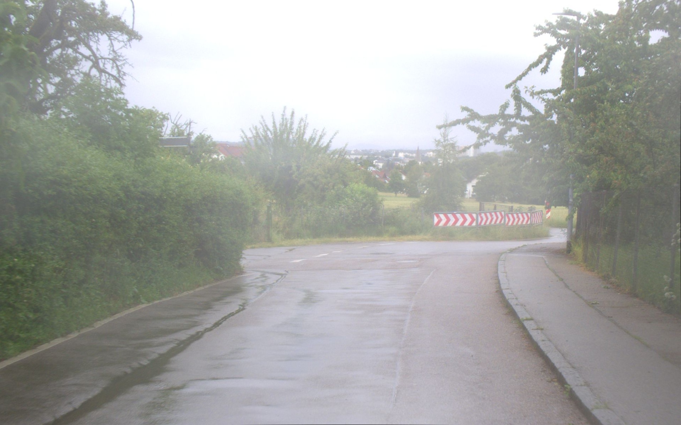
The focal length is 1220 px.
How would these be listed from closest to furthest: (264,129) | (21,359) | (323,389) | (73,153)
(323,389) → (21,359) → (73,153) → (264,129)

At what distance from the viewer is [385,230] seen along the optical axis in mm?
50397

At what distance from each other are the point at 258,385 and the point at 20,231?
253cm

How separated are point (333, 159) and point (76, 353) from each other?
50.8m

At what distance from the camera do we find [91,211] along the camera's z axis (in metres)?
13.0

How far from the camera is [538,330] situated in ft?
43.0

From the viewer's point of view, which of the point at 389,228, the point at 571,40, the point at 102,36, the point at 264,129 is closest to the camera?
the point at 102,36

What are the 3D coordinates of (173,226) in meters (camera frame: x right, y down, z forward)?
(-2.32, 0.26, 17.11)

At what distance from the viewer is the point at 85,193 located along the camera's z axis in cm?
1215

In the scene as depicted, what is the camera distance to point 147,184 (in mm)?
15616

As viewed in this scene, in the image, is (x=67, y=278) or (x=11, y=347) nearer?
(x=11, y=347)

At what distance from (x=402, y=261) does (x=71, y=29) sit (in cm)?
1220

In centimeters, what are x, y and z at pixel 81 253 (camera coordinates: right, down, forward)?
(-272, 47, 1286)

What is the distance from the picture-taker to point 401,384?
32.3 feet

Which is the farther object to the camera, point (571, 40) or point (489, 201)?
point (489, 201)

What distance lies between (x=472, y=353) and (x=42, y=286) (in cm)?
411

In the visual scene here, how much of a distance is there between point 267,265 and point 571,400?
2077cm

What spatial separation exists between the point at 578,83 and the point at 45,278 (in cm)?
2222

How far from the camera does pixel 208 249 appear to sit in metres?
20.6

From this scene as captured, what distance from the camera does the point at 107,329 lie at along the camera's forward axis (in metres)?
12.9

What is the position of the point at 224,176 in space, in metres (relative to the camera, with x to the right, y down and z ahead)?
(-1.94, -0.54, 20.72)

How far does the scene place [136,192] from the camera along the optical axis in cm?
1527

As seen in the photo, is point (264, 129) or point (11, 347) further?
point (264, 129)
